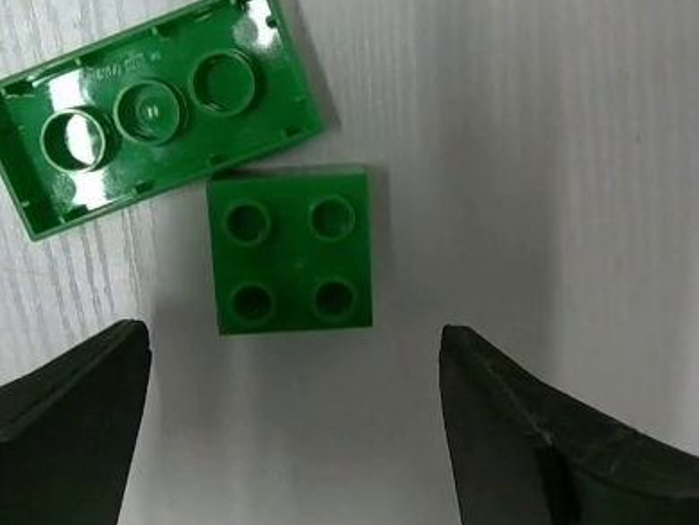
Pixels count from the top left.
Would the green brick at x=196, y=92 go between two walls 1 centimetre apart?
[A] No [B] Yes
[A]
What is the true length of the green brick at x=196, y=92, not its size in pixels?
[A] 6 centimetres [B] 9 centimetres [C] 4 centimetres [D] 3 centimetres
[A]
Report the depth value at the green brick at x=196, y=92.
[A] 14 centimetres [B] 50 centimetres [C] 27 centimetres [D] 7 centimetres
[A]
